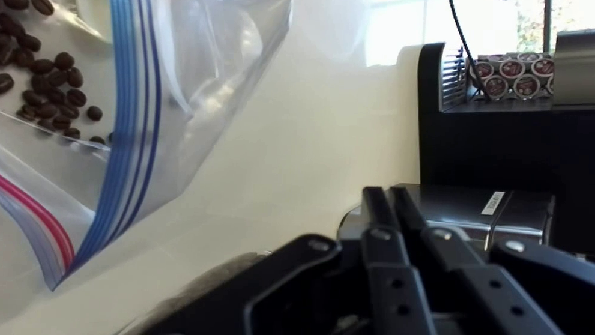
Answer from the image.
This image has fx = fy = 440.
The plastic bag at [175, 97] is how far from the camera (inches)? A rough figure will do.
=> 7 in
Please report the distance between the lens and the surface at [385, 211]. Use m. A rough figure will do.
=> 0.14 m
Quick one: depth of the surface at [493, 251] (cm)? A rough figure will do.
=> 12 cm
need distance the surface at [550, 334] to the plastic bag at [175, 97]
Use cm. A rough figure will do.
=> 15 cm
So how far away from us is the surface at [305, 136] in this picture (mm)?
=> 462 mm
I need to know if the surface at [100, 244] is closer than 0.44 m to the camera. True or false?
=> True
